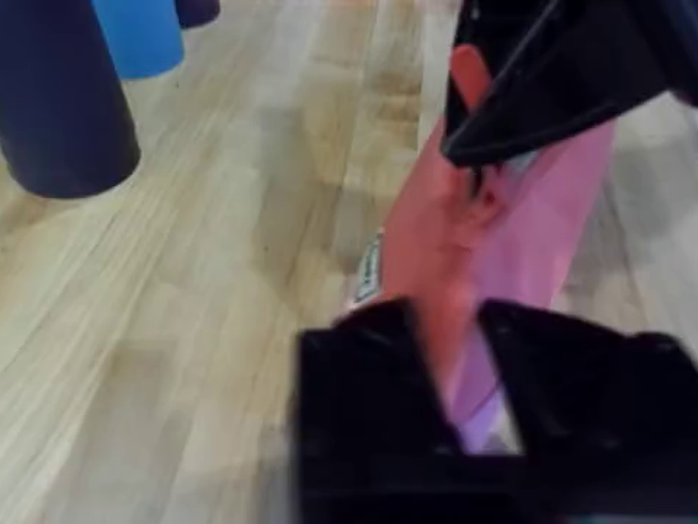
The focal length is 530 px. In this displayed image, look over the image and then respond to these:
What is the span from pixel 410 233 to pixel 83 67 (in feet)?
0.617

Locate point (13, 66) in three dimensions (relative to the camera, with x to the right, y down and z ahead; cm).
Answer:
(-15.9, -9.3, 24.5)

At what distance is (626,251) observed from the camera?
33.8cm

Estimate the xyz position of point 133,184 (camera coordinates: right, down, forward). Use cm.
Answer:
(-13.0, -4.7, 31.4)

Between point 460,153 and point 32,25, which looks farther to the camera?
point 32,25

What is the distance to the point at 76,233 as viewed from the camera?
0.939 feet

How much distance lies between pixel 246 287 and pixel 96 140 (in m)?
0.118

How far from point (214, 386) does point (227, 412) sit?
14 mm

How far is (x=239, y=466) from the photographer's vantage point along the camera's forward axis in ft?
0.731

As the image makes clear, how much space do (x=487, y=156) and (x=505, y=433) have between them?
136 millimetres

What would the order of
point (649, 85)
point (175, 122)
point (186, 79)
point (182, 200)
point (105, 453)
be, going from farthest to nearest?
point (186, 79), point (175, 122), point (182, 200), point (105, 453), point (649, 85)

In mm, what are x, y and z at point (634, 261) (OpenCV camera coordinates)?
(175, 0, 334)

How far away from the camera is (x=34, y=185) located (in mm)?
294

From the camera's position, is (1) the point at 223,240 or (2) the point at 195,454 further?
(1) the point at 223,240

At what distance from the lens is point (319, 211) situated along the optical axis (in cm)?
32.2

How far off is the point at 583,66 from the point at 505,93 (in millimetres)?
20

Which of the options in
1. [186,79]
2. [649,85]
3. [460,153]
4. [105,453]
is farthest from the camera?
[186,79]

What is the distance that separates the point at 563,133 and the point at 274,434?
0.562 ft

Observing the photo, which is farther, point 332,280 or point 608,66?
point 332,280

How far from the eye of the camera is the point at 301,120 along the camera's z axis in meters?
0.375

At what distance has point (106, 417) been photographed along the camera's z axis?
0.745 ft

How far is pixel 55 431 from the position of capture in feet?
0.723

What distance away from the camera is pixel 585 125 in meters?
0.128
